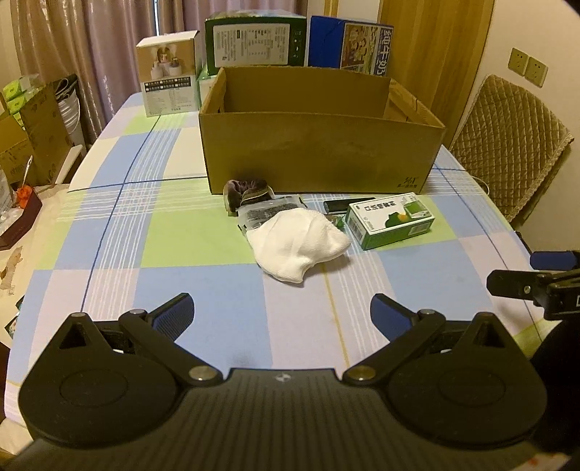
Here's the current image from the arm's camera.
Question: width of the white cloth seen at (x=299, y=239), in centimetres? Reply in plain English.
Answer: A gripper closing on the white cloth seen at (x=299, y=239) needs an opening of about 8.9 cm.

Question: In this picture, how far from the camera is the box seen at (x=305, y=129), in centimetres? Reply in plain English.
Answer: The box seen at (x=305, y=129) is at a depth of 31.2 cm.

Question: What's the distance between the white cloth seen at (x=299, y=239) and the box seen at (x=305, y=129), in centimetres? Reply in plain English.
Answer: The box seen at (x=305, y=129) lies at a distance from the white cloth seen at (x=299, y=239) of about 13.5 cm.

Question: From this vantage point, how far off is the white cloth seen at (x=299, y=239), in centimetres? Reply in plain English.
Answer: The z-distance from the camera to the white cloth seen at (x=299, y=239) is 28.4 cm.

